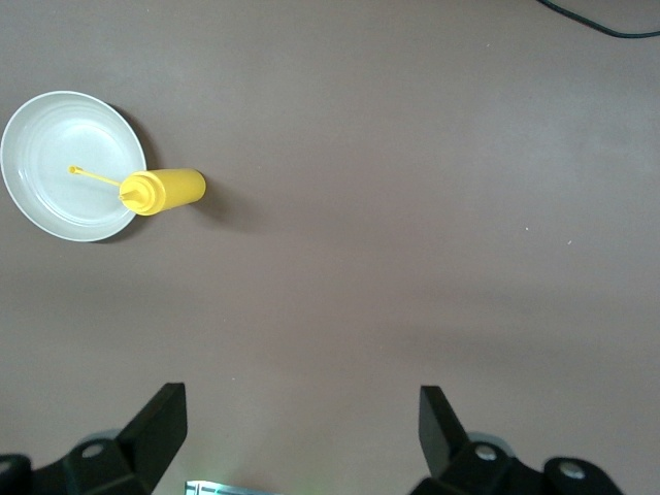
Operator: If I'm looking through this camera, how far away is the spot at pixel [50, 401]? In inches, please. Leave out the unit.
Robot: 24.9
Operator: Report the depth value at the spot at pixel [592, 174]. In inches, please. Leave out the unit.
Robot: 21.2
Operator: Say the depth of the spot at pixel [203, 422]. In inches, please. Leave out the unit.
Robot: 24.9
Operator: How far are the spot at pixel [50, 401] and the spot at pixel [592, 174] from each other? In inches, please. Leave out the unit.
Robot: 34.7
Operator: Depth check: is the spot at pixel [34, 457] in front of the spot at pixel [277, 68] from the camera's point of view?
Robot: no
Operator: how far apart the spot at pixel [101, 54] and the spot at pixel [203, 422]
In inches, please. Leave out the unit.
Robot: 21.9
